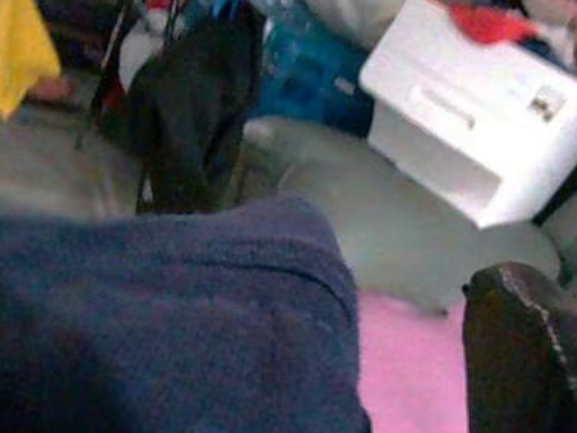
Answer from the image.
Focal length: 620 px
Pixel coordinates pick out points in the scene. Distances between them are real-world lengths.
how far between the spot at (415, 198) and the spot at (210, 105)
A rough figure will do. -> It's about 0.34 metres.
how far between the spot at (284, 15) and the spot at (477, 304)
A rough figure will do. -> It's about 1.08 metres.
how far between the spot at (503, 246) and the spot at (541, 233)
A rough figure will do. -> It's about 0.08 metres.
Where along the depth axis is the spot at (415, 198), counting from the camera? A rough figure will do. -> It's about 0.93 metres away.
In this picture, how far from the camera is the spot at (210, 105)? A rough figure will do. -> It's 0.93 metres away.
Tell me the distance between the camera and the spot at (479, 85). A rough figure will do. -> The depth is 0.91 metres.
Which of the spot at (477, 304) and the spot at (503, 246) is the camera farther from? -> The spot at (503, 246), it's more distant.
